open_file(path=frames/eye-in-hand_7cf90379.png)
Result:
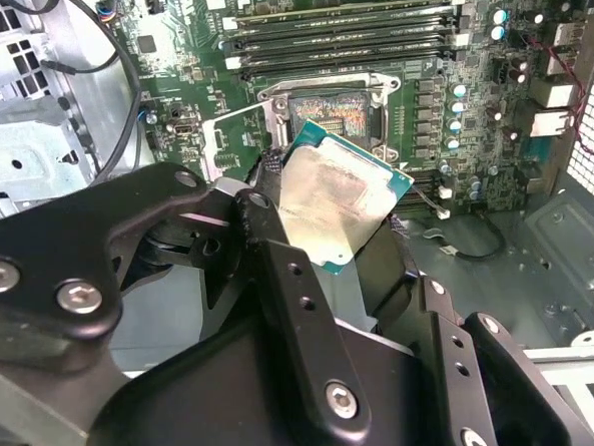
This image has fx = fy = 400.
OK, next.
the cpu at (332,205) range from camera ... 14.5 centimetres
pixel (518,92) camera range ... 28.3 centimetres
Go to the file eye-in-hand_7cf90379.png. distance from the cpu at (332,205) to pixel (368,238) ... 2.1 centimetres
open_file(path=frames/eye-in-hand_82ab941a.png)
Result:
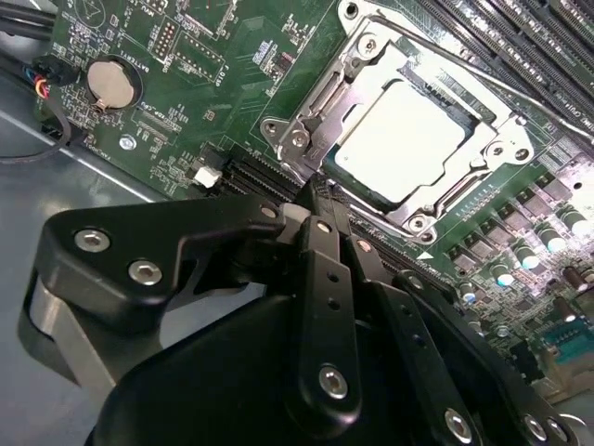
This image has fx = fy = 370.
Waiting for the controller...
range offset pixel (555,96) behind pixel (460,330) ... 4.1 centimetres
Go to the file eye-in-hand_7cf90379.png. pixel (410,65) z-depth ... 27.6 centimetres
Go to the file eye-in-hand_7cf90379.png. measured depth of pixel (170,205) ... 9.3 centimetres
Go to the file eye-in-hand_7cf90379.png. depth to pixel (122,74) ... 29.8 centimetres
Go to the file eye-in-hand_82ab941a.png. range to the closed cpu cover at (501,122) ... 15.0 centimetres
